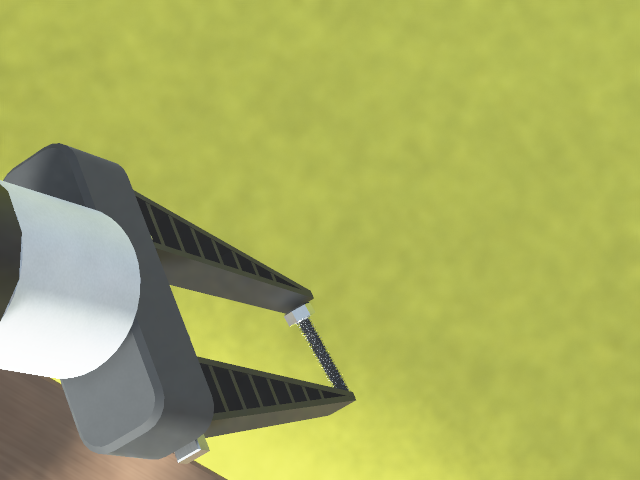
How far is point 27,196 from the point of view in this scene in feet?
1.53

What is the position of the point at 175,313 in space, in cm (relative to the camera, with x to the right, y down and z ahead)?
(-4.2, 2.2, 52.3)

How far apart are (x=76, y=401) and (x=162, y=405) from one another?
0.03 metres

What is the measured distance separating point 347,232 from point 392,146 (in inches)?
4.11

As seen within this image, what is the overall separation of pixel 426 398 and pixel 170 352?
1.36m

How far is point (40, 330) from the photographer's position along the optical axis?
0.47 meters

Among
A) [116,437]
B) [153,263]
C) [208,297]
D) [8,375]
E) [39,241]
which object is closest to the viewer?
[39,241]

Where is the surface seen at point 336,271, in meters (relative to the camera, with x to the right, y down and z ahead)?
(0.017, 0.033, 1.877)

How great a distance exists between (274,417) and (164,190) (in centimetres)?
133.5

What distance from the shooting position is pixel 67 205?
486 mm

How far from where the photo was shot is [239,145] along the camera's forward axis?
74.91 inches

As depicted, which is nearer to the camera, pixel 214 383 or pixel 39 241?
pixel 39 241

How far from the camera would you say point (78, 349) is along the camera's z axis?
484 mm

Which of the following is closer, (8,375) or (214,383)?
(214,383)

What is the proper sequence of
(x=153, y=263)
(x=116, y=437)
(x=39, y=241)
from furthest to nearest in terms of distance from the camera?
(x=153, y=263) > (x=116, y=437) > (x=39, y=241)

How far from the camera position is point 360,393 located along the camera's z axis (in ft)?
6.09

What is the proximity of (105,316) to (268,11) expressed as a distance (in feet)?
4.81

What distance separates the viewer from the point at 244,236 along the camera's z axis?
6.191ft

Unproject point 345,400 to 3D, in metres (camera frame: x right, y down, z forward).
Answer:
(0.009, 0.056, 0.620)

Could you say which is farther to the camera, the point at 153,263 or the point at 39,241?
the point at 153,263

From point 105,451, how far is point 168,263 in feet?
0.28

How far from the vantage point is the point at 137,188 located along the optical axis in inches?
74.78

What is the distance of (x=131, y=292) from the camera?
1.616ft
